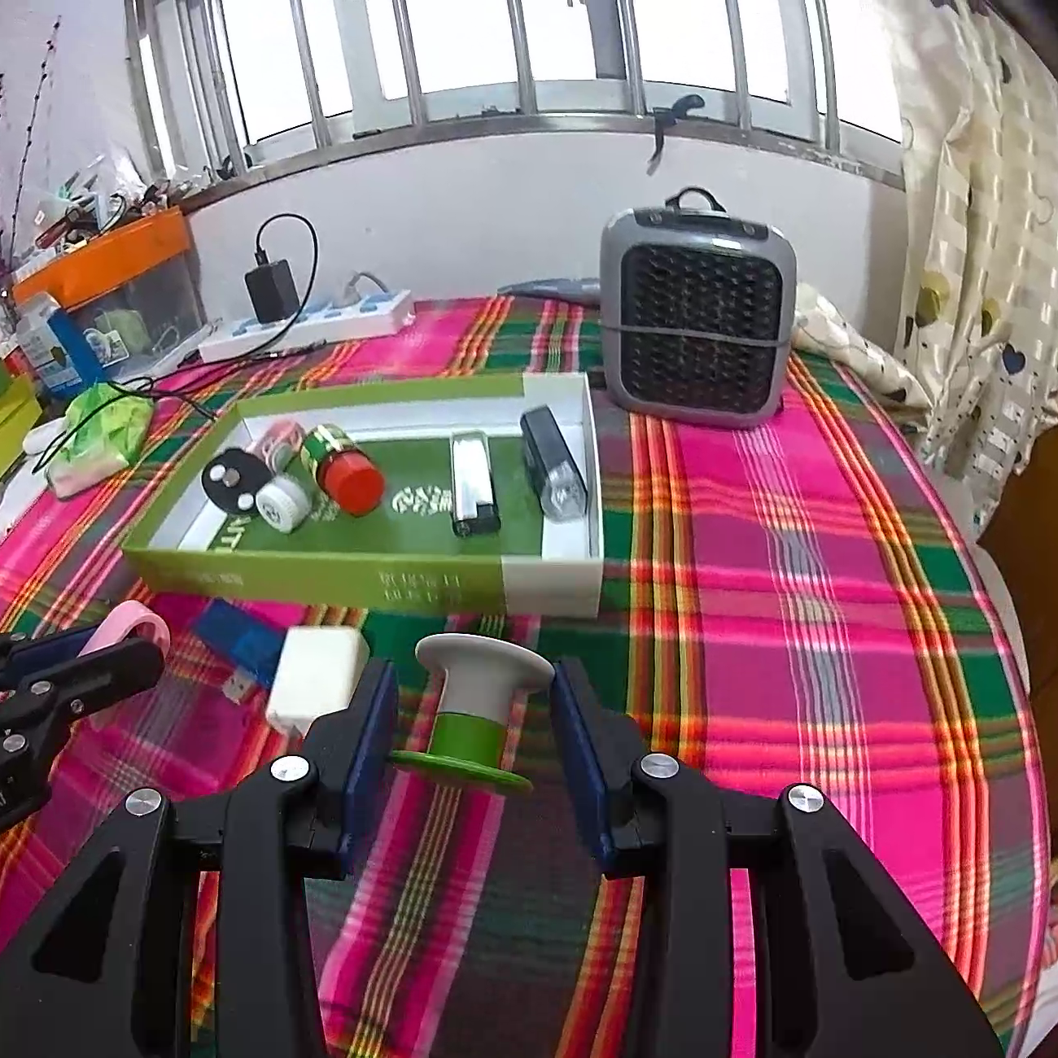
[request] I need the width of the red cap at <351, 479>.
A: 34 millimeters B: 22 millimeters
[reply] A
